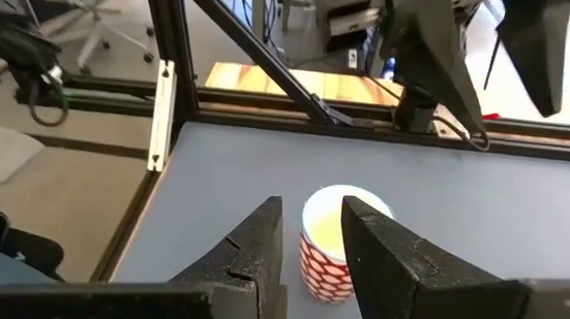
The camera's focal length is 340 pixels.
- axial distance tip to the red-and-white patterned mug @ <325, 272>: 14.0 centimetres
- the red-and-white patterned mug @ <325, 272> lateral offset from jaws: right: 2.2 centimetres
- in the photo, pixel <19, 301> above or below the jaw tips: below
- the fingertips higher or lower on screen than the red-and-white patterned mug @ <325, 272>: higher
